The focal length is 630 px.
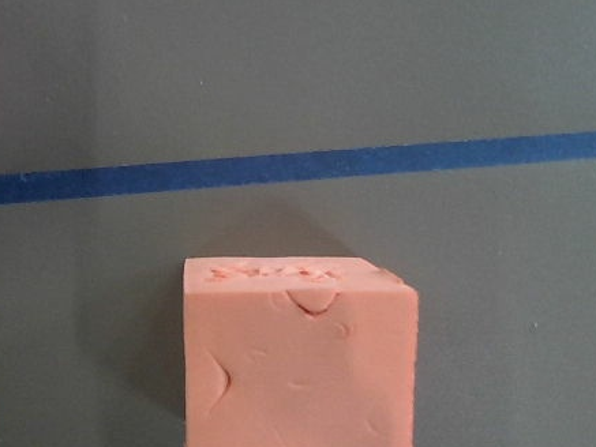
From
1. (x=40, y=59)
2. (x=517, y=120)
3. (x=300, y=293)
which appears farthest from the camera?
(x=517, y=120)

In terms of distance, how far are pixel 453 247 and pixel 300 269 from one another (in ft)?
0.21

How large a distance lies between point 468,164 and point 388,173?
0.097ft

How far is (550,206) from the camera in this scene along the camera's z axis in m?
0.24

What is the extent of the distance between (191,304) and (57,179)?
0.08m

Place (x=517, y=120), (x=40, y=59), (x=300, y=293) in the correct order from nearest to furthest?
(x=300, y=293) → (x=40, y=59) → (x=517, y=120)

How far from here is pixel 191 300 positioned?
158mm

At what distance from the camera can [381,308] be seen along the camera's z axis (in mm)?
166

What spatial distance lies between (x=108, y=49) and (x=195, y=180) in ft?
0.17

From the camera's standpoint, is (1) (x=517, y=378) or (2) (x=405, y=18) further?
(1) (x=517, y=378)

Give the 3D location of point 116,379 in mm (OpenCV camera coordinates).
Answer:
(-62, 54, 216)

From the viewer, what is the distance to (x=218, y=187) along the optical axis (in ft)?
0.70

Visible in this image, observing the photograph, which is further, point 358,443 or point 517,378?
point 517,378

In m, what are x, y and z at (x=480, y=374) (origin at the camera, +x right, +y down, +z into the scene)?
(0.067, 0.056, 0.239)

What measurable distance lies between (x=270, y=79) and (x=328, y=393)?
0.348 feet

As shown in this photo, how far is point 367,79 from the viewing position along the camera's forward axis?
0.22 metres

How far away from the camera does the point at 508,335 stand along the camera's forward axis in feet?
0.78

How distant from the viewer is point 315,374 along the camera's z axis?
165 mm

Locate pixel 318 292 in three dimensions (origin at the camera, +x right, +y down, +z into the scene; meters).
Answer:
(0.005, 0.018, 0.164)

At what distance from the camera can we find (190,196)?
0.21 m

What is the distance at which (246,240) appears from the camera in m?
0.22

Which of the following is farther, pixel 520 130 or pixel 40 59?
pixel 520 130

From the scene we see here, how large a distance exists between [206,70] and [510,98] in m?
0.11
